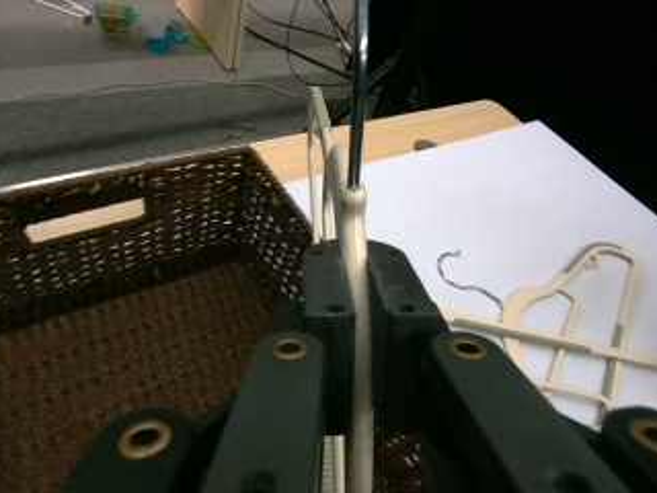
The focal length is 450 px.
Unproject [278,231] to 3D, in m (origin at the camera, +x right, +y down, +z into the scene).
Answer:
(-0.039, -0.012, 0.344)

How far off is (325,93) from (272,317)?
163.3 centimetres

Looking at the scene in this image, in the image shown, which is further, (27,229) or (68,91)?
(68,91)

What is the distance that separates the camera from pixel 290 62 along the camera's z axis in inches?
77.03

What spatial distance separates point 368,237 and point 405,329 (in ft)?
1.355

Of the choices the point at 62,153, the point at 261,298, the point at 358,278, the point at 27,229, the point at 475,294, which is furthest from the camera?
the point at 62,153

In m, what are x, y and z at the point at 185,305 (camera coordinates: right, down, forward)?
(-0.121, 0.050, 0.373)

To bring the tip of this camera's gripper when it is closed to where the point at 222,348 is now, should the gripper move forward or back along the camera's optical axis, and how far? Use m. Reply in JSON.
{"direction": "forward", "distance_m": 0.245}

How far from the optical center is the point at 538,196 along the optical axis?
0.626 m

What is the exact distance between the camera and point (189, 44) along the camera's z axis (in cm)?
184.8

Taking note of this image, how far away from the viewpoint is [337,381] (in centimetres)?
8.0

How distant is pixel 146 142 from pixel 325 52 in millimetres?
1050

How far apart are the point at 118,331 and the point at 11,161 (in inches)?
47.60

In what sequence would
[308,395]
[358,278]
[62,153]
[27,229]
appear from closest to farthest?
1. [308,395]
2. [358,278]
3. [27,229]
4. [62,153]

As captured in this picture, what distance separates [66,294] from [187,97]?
1424 millimetres

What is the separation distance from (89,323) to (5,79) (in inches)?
59.56

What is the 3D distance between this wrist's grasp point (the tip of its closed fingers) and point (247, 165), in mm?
259

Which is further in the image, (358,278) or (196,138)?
(196,138)

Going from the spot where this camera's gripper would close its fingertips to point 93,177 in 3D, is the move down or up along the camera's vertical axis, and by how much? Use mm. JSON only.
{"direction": "up", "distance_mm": 53}

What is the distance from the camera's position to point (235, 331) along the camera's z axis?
1.214 feet

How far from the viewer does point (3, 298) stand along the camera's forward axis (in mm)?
318

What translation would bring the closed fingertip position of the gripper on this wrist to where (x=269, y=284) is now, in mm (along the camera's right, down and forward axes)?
(-56, 25, 269)

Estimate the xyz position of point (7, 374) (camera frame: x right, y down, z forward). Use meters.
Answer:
(-0.226, 0.090, 0.303)

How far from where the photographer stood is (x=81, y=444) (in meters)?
0.289

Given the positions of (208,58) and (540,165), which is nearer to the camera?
(540,165)

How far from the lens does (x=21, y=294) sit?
1.069 ft

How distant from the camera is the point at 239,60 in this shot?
1782 millimetres
